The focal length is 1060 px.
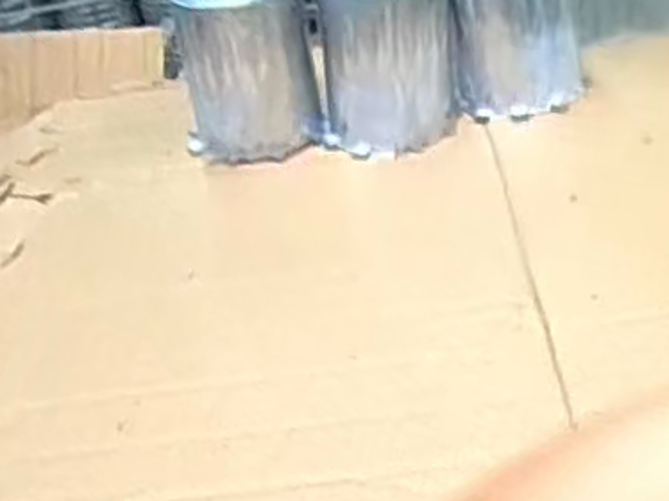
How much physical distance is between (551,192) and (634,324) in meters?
0.125

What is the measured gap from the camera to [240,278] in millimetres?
621

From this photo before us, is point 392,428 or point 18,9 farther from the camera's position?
point 18,9

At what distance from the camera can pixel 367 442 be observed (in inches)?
20.04

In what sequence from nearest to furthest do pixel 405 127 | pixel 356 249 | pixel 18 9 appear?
pixel 356 249, pixel 405 127, pixel 18 9

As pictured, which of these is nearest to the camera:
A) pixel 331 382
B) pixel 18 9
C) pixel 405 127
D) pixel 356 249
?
pixel 331 382

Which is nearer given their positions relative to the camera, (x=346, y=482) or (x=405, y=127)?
(x=346, y=482)

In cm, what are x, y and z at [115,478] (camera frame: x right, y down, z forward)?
(-10.4, 10.9, 50.9)

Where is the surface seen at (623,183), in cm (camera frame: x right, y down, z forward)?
(17.7, -4.1, 64.1)

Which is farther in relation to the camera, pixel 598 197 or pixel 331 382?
pixel 598 197

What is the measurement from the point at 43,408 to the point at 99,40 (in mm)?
780

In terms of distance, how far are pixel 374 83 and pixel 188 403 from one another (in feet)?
0.854

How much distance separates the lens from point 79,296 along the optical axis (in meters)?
0.629

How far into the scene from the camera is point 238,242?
0.651 meters

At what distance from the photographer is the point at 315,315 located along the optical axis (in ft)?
1.914

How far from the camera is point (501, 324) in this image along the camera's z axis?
0.558 m

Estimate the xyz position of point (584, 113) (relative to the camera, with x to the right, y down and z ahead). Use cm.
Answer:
(17.0, -9.3, 71.5)

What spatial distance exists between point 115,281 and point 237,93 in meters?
0.153

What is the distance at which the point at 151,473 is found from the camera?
51.0 cm

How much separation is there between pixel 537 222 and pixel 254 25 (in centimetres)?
21.9

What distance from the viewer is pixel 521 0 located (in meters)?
0.702

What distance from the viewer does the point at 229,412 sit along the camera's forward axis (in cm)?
53.4

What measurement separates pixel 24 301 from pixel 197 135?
0.192m
